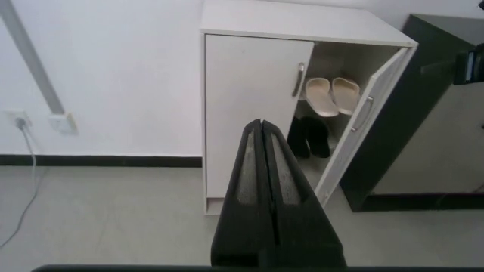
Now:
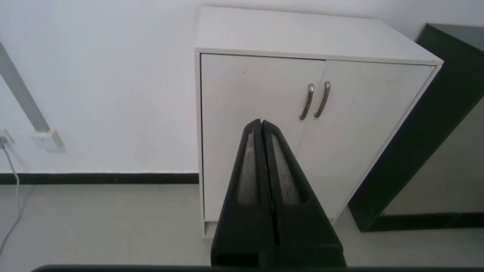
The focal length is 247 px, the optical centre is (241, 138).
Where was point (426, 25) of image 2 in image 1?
[410, 15]
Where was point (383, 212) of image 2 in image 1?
[373, 191]
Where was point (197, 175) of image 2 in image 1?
[200, 159]
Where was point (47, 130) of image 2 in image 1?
[62, 112]
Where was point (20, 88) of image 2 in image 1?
[41, 73]
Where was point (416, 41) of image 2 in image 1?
[400, 29]
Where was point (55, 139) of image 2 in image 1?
[69, 121]
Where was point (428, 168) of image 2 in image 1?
[411, 147]
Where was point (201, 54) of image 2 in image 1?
[205, 34]
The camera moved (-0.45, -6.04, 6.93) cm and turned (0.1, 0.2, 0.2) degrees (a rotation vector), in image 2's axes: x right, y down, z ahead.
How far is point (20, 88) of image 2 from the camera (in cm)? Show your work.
In image 1: (41, 73)
Lens distortion: small
Corrected for the turn = (41, 73) rotated by (-0.1, -0.2, -0.2) degrees = (39, 74)
Parallax in x = 39 - 20 = 19 px
Pixels from centre = 39 - 241 = -202 px
Depth = (focal length · move right - pixels from centre · move ahead) / parallax = (247 · (-0.45) - (-202) · 6.93) / 19 = (-111.15 - (-1399.86)) / 19 = 1288.71 / 19 = 67.8 cm
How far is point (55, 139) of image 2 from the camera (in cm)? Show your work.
In image 1: (69, 121)
Lens distortion: small
Corrected for the turn = (69, 121) rotated by (-0.1, -0.2, -0.2) degrees = (68, 122)
Parallax in y = 122 - 139 = -17 px
Pixels from centre = 122 - 138 = -16 px
Depth = (focal length · move down - pixels from centre · move ahead) / parallax = (247 · (-6.04) - (-16) · 6.93) / (-17) = (-1491.88 - (-110.88)) / (-17) = -1381 / (-17) = 81.2 cm
